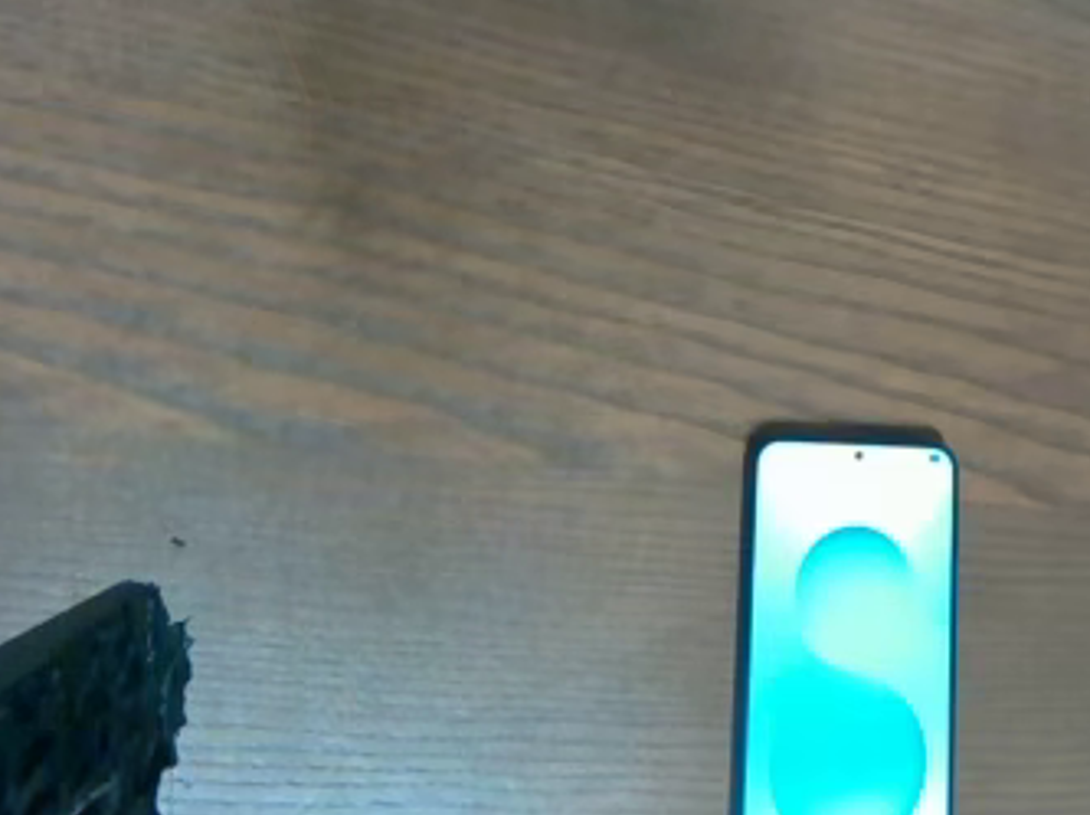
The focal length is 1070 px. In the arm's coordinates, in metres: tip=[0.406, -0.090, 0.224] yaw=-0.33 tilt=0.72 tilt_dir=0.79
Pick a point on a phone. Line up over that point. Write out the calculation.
Phone: pixel (842, 780)
Going straight down, the gripper lands at: (390, 517)
Offset right in the picture: about 0.143 m
Offset up in the picture: about -0.083 m
Picture right, in the arm's axes = (cos(yaw), sin(yaw)) = (cos(-0.33), sin(-0.33)) = (0.946, -0.324)
Picture up, in the arm's axes = (-sin(yaw), cos(yaw)) = (0.324, 0.946)
Move = offset right * picture right + offset up * picture up = 0.143 * (0.946, -0.324) + (-0.083) * (0.324, 0.946) = (0.108, -0.125) m
New position = tip + move = (0.406, -0.090) + (0.108, -0.125) = (0.514, -0.215) m
Distance to move = sqrt(0.108^2 + (-0.125)^2) = 0.165 m
Lined up already (within 0.02 m)? 0.165 >= 0.02, so no
